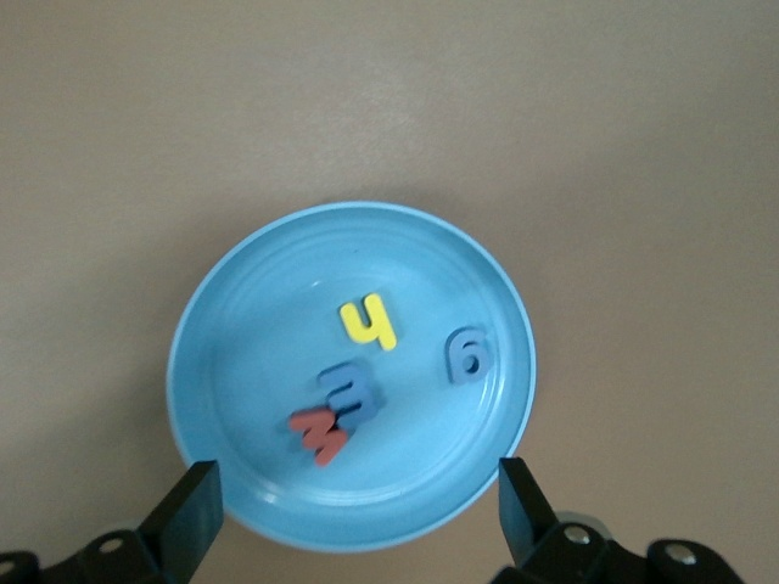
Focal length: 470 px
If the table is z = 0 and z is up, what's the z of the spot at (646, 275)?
roughly 0.0 cm
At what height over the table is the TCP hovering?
roughly 11.6 cm
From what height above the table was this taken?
roughly 26.6 cm
